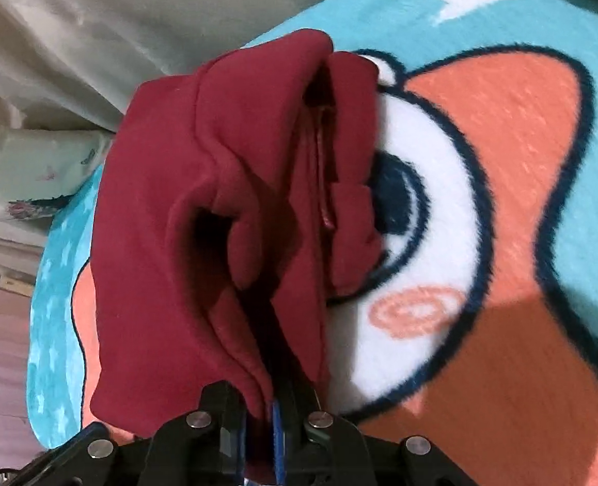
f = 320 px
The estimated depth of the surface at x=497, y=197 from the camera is 12 cm.
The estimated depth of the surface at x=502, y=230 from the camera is 11 cm.
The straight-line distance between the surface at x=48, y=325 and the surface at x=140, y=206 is 46 cm.
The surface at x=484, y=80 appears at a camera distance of 13 cm.
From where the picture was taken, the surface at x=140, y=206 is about 15 cm away.
